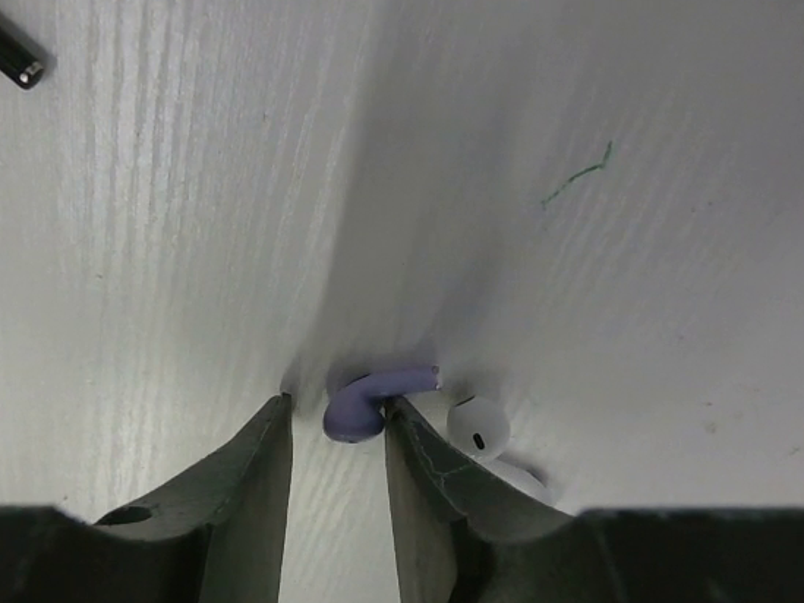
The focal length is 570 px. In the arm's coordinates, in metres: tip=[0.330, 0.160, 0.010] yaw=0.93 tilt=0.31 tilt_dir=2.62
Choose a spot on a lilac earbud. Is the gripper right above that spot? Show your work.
Lilac earbud: pixel (353, 420)
Spot straight below the gripper: (338, 407)
Gap right in the picture ≈ 0.004 m
Gap up in the picture ≈ -0.001 m
Picture right, in the arm's axes = (cos(yaw), sin(yaw)) = (cos(0.93), sin(0.93)) = (0.598, 0.802)
Picture up, in the arm's axes = (-sin(yaw), cos(yaw)) = (-0.802, 0.598)
Move = gap right * picture right + gap up * picture up = 0.004 * (0.598, 0.802) + (-0.001) * (-0.802, 0.598) = (0.003, 0.003) m
New position = tip + move = (0.330, 0.160) + (0.003, 0.003) = (0.333, 0.163) m
Distance to move = sqrt(0.003^2 + 0.003^2) = 0.004 m
Lined up (within 0.02 m)? 0.004 < 0.02, so yes
